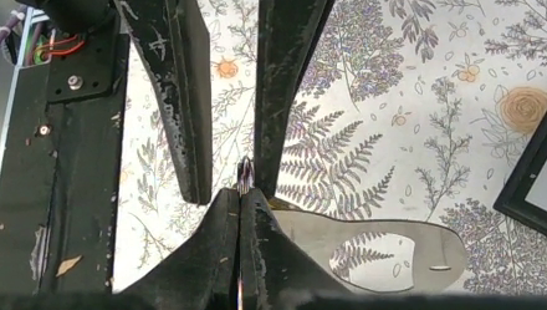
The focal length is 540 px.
Along the depth axis, the surface at (116, 164) lies beyond the surface at (395, 264) by 8.2 centimeters.
The camera is separated from the surface at (95, 130) by 49.1 centimeters.
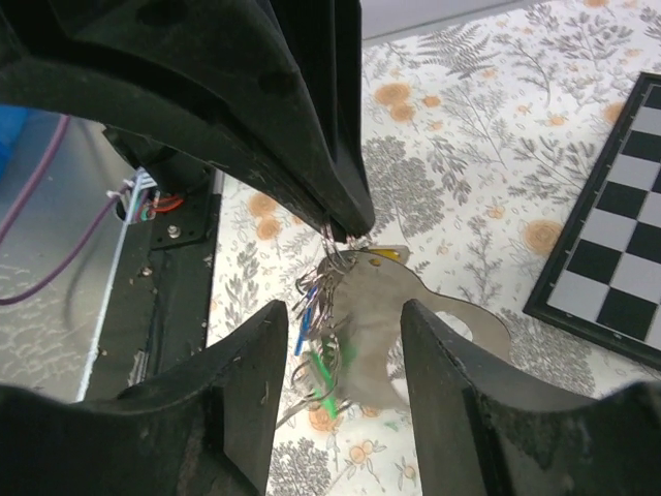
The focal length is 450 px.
Along the depth axis, the surface at (570, 129) lies beyond the surface at (161, 57) by 38.9 centimeters.
The camera is separated from the surface at (538, 186) by 44.0 centimeters.
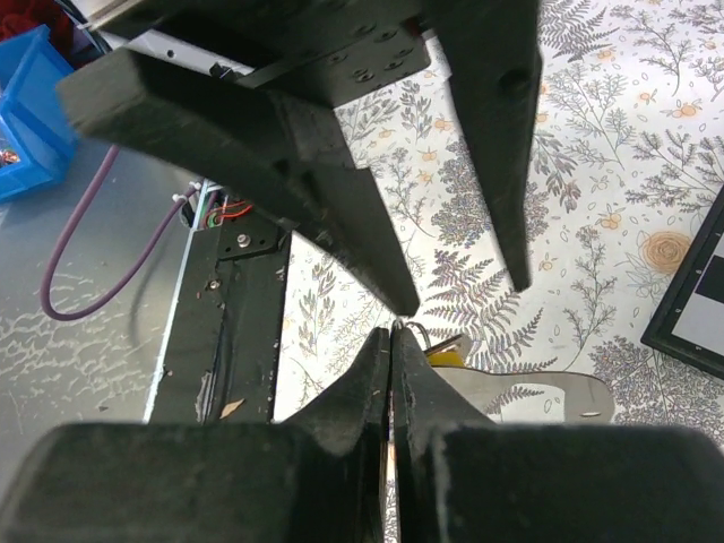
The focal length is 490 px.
Along the depth axis, the blue bin at (33, 111) lies beyond the surface at (488, 59) by 59.5 centimeters.
The camera is separated from the surface at (628, 172) by 41.7 centimeters.
